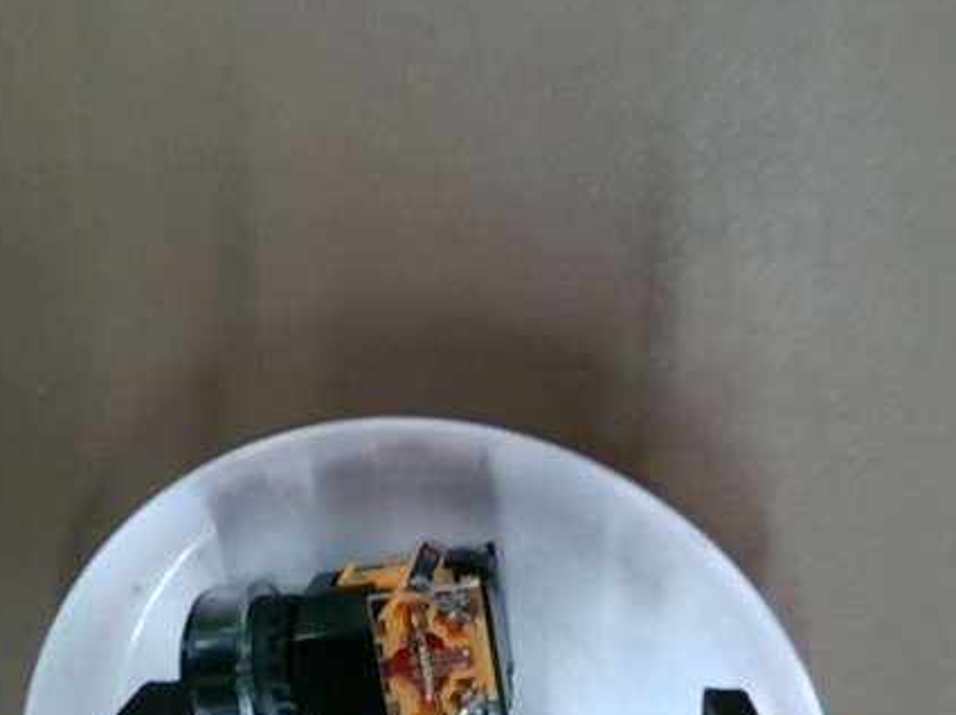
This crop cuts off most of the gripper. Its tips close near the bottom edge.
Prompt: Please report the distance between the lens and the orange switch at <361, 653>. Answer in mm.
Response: 173 millimeters

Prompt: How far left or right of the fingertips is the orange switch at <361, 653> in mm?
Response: left: 19 millimeters

